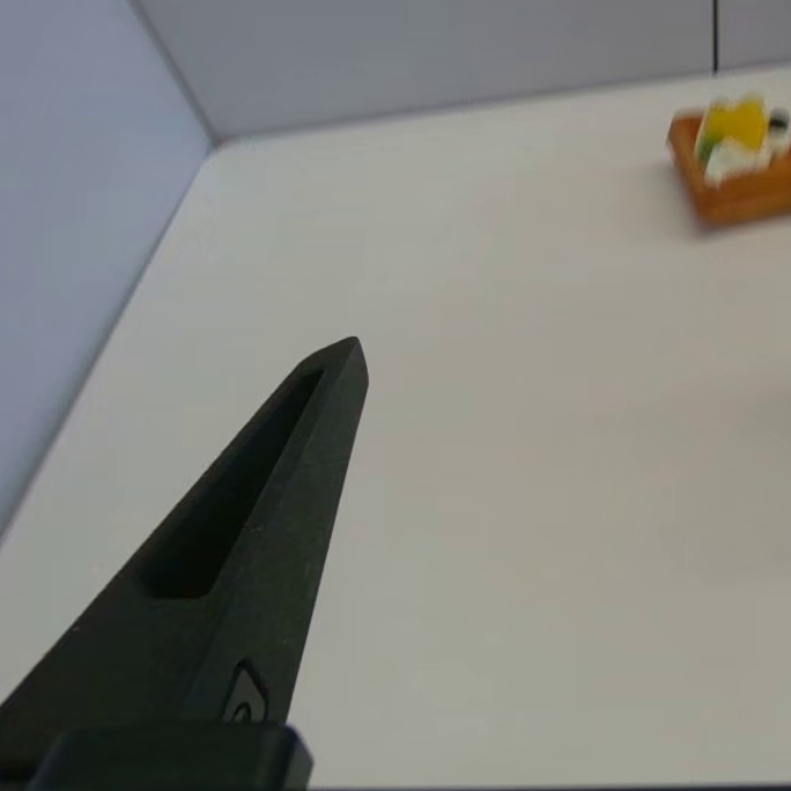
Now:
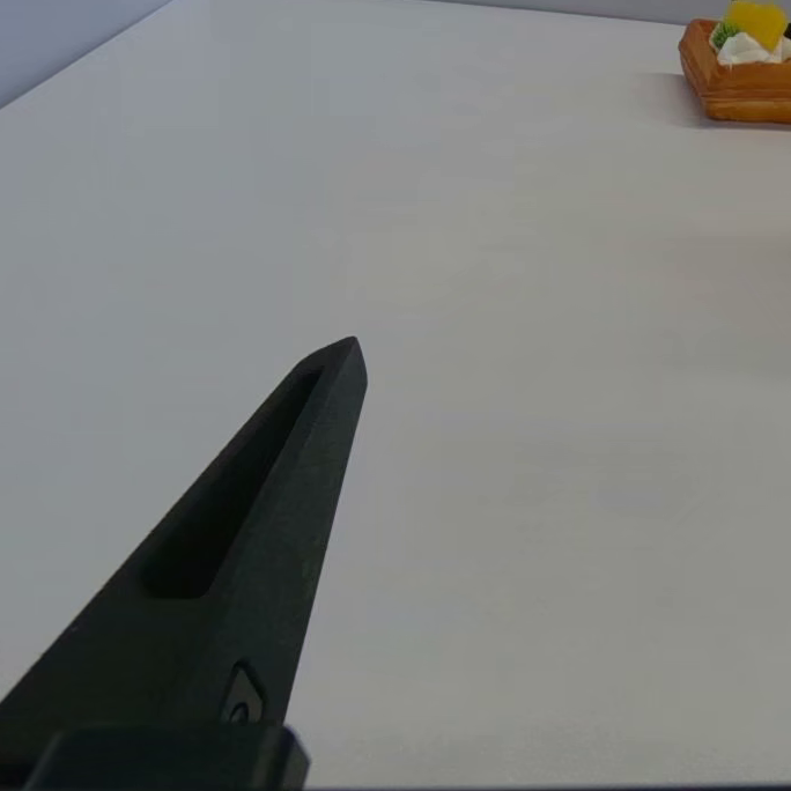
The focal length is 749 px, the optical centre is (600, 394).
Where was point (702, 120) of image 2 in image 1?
[700, 225]
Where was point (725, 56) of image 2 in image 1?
[712, 171]
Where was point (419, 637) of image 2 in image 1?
out of view
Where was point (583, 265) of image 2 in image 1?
[612, 461]
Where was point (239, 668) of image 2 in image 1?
on the gripper
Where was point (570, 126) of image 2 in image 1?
[578, 266]
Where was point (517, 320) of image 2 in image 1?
[564, 546]
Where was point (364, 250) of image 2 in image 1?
[422, 484]
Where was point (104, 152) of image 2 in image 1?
[185, 406]
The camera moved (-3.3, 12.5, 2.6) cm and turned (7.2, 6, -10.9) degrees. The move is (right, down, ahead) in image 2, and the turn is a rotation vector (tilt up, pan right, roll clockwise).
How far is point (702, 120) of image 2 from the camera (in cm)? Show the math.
Match in image 1: (700, 225)
Lens distortion: small
With the camera's turn undone = (700, 225) rotated by (-7.2, -6, 10.9) degrees = (641, 336)
Disparity in y = 336 - 120 = 216 px
Pixels from centre = 336 - 394 = -58 px
Depth = (focal length * move down - pixels from centre * move ahead) / disparity = (749 * 12.5 - (-58) * 2.6) / 216 = (9362.5 - (-150.8)) / 216 = 9513.3 / 216 = 44.0 cm
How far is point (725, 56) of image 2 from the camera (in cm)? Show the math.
Match in image 1: (712, 171)
Lens distortion: small
With the camera's turn undone = (712, 171) rotated by (-7.2, -6, 10.9) degrees = (661, 289)
Disparity in y = 289 - 56 = 233 px
Pixels from centre = 289 - 394 = -105 px
Depth = (focal length * move down - pixels from centre * move ahead) / disparity = (749 * 12.5 - (-105) * 2.6) / 233 = (9362.5 - (-273)) / 233 = 9635.5 / 233 = 41.4 cm
